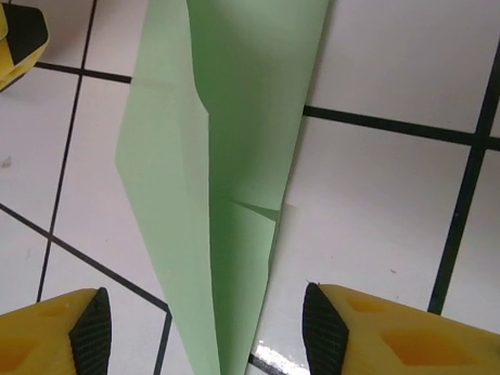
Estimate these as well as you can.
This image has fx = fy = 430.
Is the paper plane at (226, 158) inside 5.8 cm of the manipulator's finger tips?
No.
